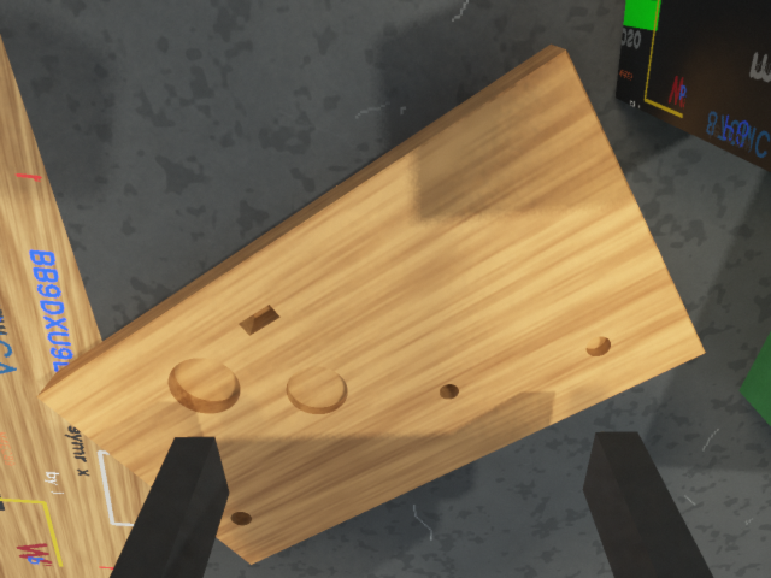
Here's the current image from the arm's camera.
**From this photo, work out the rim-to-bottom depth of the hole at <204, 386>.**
~6 mm

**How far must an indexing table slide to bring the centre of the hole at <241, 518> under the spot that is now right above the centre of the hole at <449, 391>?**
~89 mm

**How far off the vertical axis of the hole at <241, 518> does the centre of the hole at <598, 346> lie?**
~133 mm

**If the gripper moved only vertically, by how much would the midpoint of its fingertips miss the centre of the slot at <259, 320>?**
~49 mm

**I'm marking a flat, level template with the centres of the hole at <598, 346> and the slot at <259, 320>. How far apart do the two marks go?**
~97 mm

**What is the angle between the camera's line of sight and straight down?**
~29 degrees

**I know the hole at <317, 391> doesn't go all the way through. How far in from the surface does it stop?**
~3 mm

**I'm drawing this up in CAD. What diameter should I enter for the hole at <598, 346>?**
~7 mm

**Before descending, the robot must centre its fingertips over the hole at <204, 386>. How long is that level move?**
~58 mm

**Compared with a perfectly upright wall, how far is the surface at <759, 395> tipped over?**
~0 degrees

